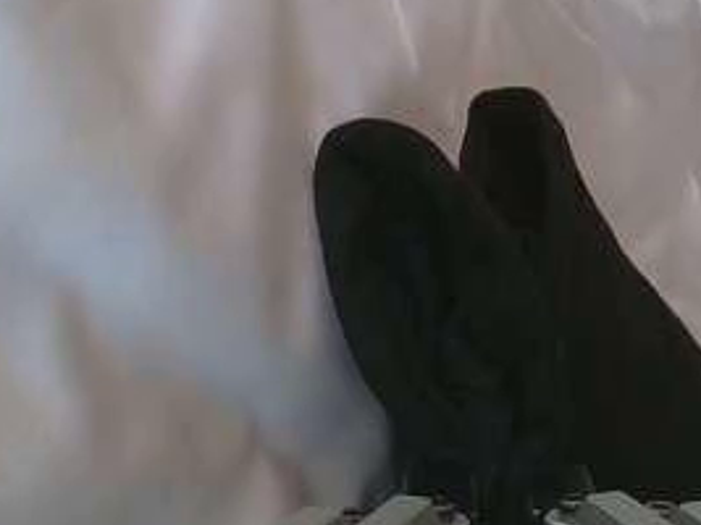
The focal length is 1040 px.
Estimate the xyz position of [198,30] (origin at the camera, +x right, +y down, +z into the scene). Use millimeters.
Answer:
(-31, -49, 218)

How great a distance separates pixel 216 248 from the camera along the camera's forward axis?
7.98 inches

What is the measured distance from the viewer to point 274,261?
21.3 cm

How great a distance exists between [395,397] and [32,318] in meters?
0.078

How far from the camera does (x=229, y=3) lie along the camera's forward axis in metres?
0.229

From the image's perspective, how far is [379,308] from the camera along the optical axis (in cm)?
21.6

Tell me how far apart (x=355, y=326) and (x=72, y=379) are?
0.211ft

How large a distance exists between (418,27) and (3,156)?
14.6 centimetres

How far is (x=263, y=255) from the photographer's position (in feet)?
0.695

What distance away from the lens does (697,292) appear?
478mm

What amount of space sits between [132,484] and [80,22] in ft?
0.278

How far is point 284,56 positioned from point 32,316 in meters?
0.094

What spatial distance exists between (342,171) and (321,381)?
4.4 cm

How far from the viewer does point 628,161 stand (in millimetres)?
447

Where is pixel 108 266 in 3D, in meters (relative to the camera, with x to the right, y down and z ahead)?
(-0.041, 0.001, 0.183)

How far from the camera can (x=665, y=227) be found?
465 millimetres

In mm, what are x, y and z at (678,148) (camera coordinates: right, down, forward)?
(178, -62, 549)

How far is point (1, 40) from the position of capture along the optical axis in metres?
0.181
